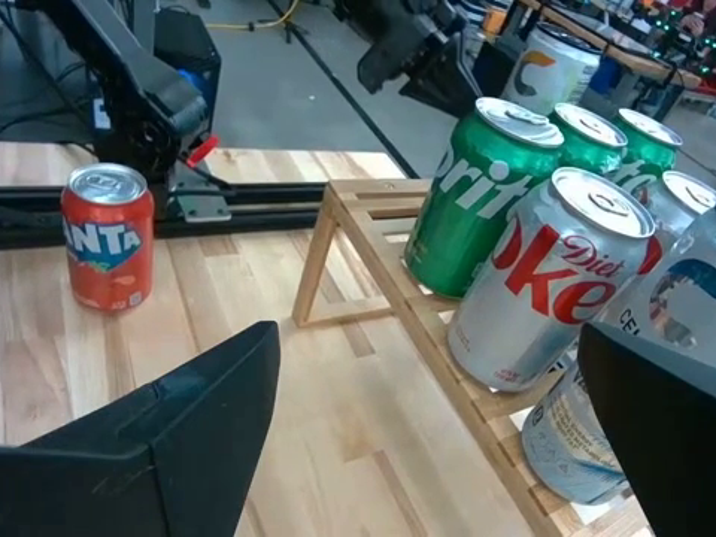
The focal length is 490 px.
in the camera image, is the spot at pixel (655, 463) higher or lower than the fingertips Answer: lower
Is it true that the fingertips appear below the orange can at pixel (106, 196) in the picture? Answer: yes
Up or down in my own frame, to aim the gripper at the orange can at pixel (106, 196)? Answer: down
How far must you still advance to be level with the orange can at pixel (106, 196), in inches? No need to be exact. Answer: roughly 10 in
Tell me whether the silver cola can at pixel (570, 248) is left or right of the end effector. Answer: right
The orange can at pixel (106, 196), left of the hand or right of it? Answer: left
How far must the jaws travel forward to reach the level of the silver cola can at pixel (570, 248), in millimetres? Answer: roughly 111 mm
